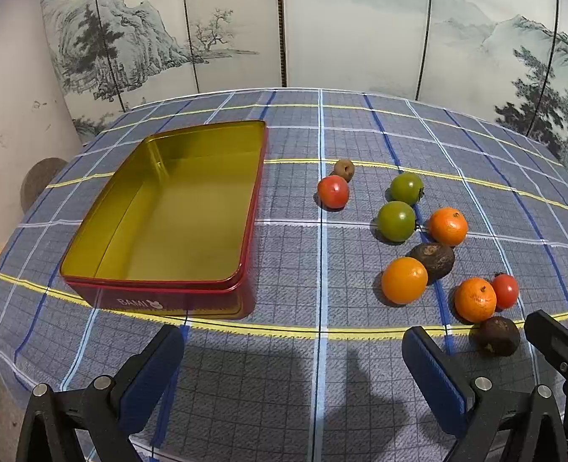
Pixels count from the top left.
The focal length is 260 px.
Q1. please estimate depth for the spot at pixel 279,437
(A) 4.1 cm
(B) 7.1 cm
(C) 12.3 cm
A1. (C)

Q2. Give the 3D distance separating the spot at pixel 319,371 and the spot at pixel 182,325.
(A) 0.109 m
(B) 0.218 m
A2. (A)

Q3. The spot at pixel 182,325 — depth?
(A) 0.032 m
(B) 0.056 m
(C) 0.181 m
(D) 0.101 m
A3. (C)

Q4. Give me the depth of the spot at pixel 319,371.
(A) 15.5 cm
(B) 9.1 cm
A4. (A)

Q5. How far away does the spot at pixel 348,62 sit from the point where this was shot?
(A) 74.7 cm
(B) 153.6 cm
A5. (A)

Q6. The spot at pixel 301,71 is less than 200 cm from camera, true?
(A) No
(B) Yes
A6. (B)

